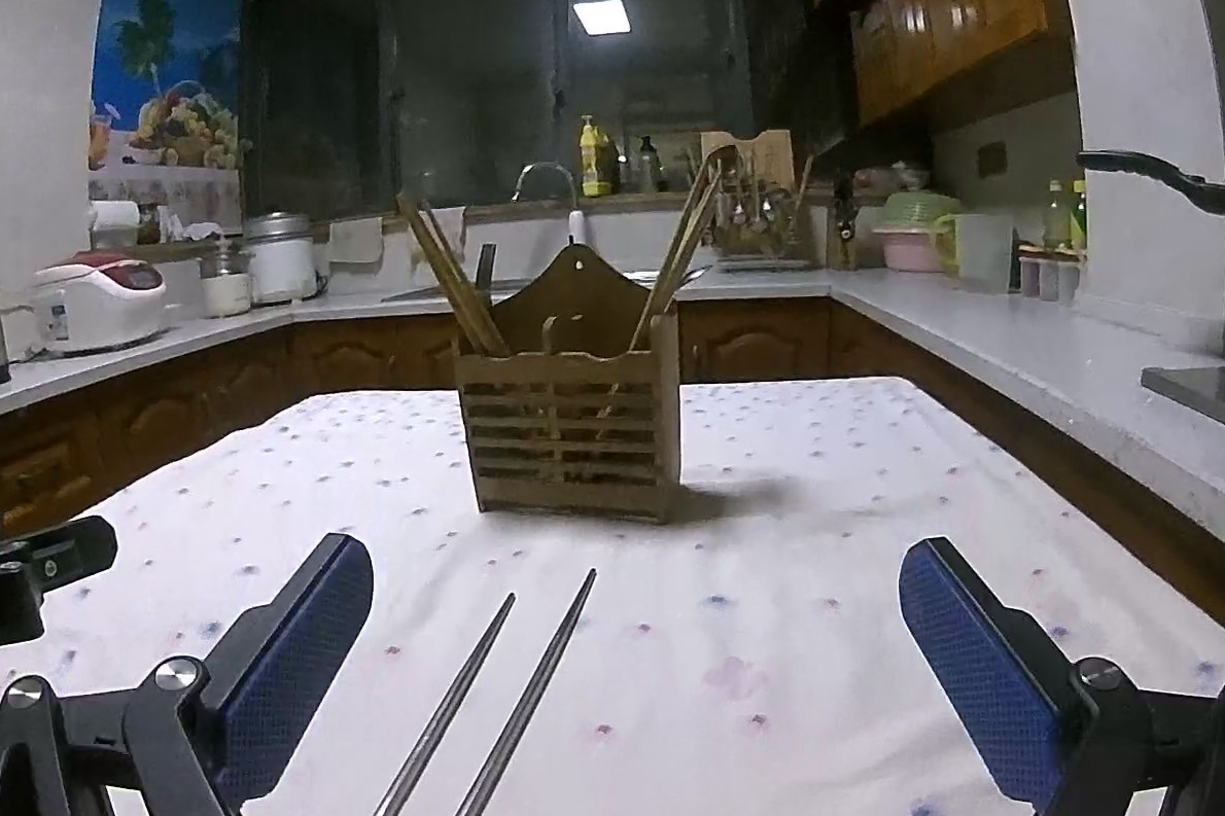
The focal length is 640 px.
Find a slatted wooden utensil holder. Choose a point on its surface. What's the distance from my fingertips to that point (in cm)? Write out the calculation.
Where the fingertips would meet: at (637, 530), depth ≈ 12.9 cm
Slatted wooden utensil holder: at (569, 422), depth ≈ 41.7 cm
Forward = object depth - fingertip depth = 41.7 - 12.9 = 28.8 cm
Right of the fingertips ≈ -4.2 cm
Down from the fingertips ≈ 0.7 cm
Distance = sqrt(forward^2 + right^2 + down^2) = sqrt(28.8^2 + (-4.2)^2 + 0.7^2) = 29.1 cm
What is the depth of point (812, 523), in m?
0.390
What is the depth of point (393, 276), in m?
2.090
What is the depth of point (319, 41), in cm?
214.9
